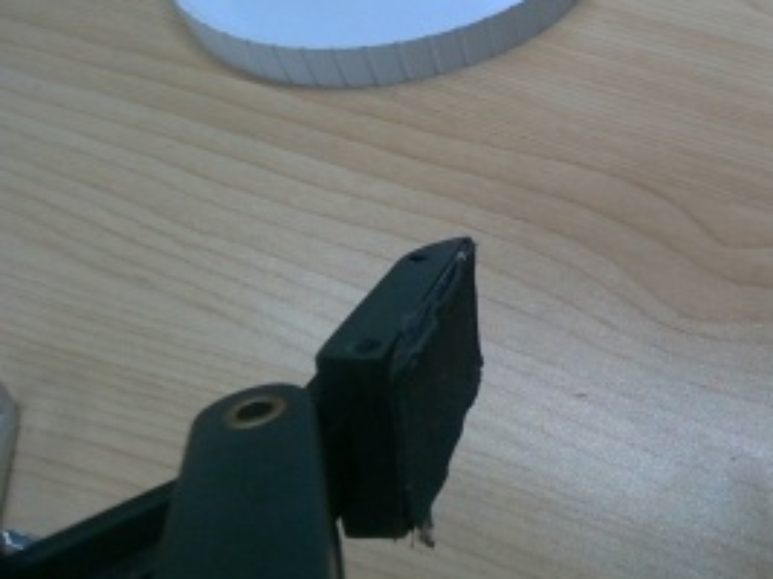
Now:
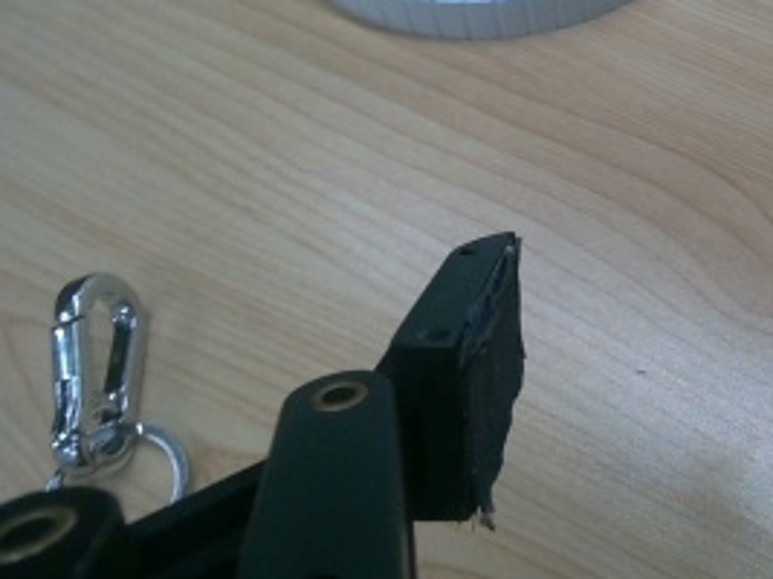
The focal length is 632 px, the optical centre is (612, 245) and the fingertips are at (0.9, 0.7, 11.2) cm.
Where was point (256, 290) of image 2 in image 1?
[148, 364]
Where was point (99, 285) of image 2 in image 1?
out of view
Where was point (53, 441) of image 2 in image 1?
out of view
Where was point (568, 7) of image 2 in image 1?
[474, 42]
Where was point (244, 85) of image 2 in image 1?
[136, 154]
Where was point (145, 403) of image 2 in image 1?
[13, 508]
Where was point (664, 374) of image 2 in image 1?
[605, 394]
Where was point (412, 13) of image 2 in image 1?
[313, 63]
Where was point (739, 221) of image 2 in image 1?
[668, 228]
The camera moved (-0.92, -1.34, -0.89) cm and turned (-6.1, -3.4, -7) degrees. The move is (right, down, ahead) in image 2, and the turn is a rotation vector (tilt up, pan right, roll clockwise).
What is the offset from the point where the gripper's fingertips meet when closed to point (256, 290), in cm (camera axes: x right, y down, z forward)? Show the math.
Match in image 1: (148, 364)
Lens distortion: small
Without the rotation = (148, 364) rotated by (6.1, 3.4, 7) degrees = (201, 240)
Parallax in x = 201 - 256 = -55 px
Pixels from centre = 201 - 612 = -411 px
Depth = (focal length · move right - pixels from centre · move ahead) / parallax = (632 · (-0.92) - (-411) · (-0.89)) / (-55) = (-581.44 - 365.79) / (-55) = -947.23 / (-55) = 17.2 cm
Right of the camera = (x - centre x) · depth / focal length = (256 - 612) · 17.2 / 632 = -9.7 cm
Down from the camera = (y - centre y) · depth / focal length = (290 - 245) · 17.2 / 632 = 1.2 cm
Offset = (right, down, depth) - fingertips = (-9.7, 1.2, 17.2) - (0.9, 0.7, 11.2) = (-10.6, 0.5, 6.0) cm
Would closing now pinch that exact spot? no
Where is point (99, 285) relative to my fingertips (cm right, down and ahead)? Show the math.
Match in image 1: out of view, so can't triangulate
Depth by eye ≈ 15.1 cm
Right of the camera = (x - centre x) · depth / focal length = (99 - 612) · 15.1 / 632 = -12.3 cm
Down from the camera = (y - centre y) · depth / focal length = (285 - 245) · 15.1 / 632 = 1.0 cm
Offset = (right, down, depth) - fingertips = (-12.3, 1.0, 15.1) - (0.9, 0.7, 11.2) = (-13.2, 0.3, 3.9) cm
Would closing now pinch that exact spot? no
